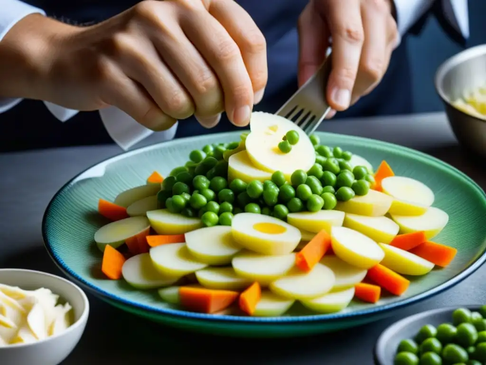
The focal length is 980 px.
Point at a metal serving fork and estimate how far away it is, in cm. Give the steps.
Location: (309, 100)
Endpoints: (297, 125), (330, 57)
Size in the image = sqrt((330 - 297)^2 + (125 - 57)^2) = 76 px
Real size: about 6.6 cm
Distance = focal length * real size / size in the image = 980 * 6.6 / 76 = 85.1 cm
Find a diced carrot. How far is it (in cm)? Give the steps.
Location: (206, 299)
Endpoints: (179, 298), (236, 300)
Size in the image = sqrt((236 - 179)^2 + (300 - 298)^2) = 57 px
Real size: about 3.9 cm
Distance = focal length * real size / size in the image = 980 * 3.9 / 57 = 67.1 cm
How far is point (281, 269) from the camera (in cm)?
68.2
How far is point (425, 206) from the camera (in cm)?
78.2
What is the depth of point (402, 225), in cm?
76.3
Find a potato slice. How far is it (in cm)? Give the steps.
Location: (264, 234)
Endpoints: (231, 225), (298, 242)
Size in the image = sqrt((298 - 231)^2 + (242 - 225)^2) = 69 px
Real size: about 5.0 cm
Distance = focal length * real size / size in the image = 980 * 5.0 / 69 = 71.0 cm
